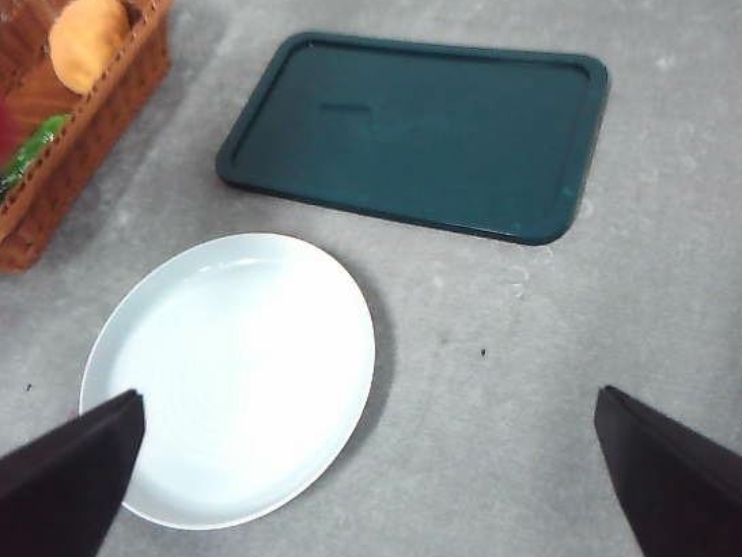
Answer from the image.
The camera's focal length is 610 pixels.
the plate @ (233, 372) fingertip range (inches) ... 10.9
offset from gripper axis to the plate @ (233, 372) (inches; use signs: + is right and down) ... -3.4, 5.2
